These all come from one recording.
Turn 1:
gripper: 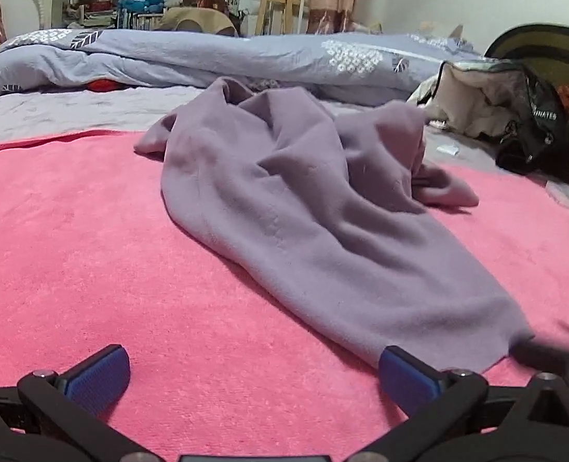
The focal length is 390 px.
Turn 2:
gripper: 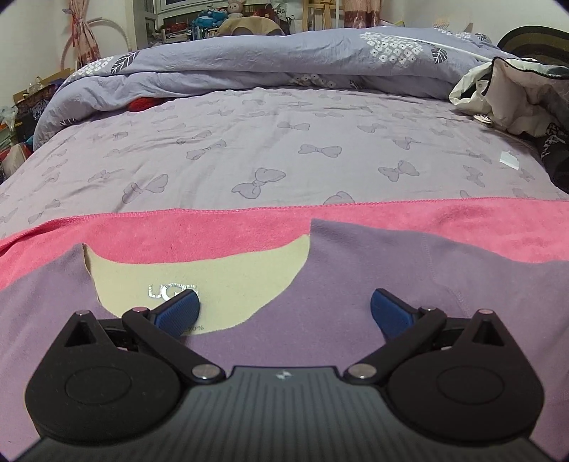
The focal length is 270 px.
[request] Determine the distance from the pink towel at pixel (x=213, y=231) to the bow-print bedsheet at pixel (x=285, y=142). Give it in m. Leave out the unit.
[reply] 0.189
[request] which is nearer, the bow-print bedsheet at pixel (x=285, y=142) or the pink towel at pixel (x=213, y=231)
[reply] pink towel
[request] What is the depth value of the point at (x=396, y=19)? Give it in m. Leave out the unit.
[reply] 1.455
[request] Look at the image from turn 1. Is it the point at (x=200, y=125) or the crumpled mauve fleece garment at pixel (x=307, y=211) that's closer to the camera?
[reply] crumpled mauve fleece garment at pixel (x=307, y=211)
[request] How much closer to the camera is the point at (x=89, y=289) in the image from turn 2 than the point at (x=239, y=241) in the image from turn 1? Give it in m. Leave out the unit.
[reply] 0.098
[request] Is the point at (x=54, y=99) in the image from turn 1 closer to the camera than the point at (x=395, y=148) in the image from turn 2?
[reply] No
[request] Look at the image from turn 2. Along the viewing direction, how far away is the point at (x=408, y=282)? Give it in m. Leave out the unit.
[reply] 0.137
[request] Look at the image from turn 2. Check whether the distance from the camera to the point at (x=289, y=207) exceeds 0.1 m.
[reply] Yes
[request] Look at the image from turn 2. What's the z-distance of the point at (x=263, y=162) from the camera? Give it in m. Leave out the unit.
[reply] 0.284
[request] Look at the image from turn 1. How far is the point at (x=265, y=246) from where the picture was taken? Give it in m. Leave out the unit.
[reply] 0.236
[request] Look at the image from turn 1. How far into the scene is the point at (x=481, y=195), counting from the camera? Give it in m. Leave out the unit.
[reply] 0.494
